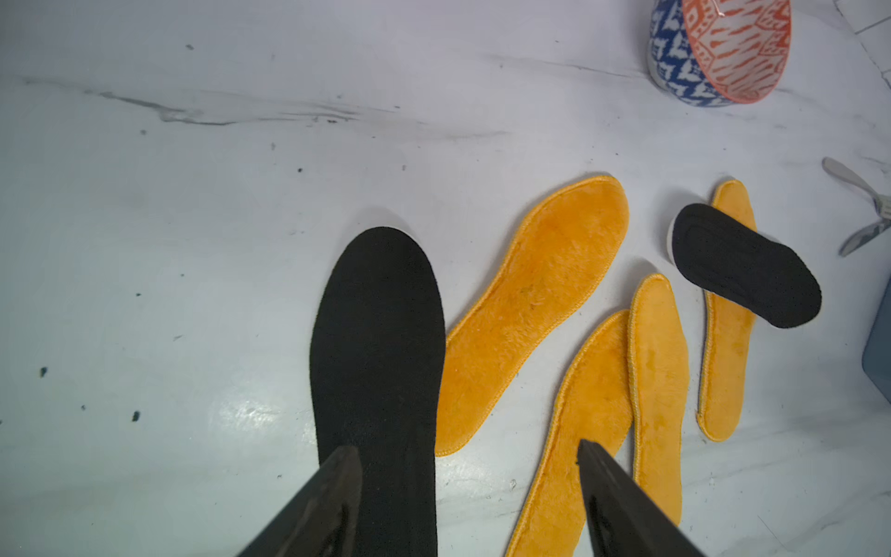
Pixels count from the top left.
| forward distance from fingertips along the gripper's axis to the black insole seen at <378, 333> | 9 cm |
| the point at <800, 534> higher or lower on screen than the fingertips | lower |
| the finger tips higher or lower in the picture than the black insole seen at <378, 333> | lower |
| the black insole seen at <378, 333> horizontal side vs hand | left |
